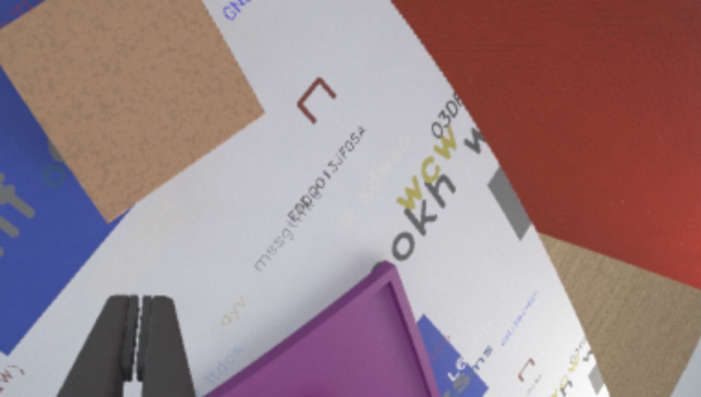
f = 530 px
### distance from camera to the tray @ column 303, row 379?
32.8 cm

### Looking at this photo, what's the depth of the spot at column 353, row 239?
32.7 cm

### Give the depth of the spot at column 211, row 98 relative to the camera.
17.1 cm

